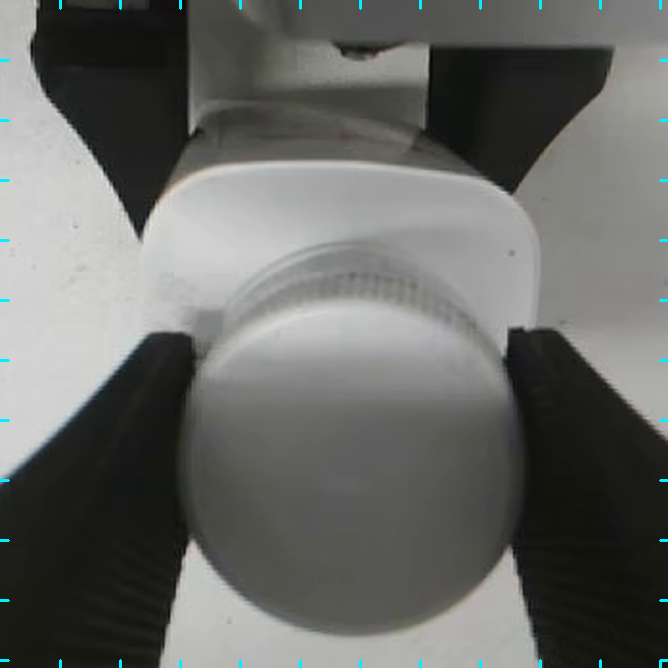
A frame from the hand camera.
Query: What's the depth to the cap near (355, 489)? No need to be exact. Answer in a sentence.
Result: In camera coordinates, the cap near (355, 489) has a depth of 0.10 meters.
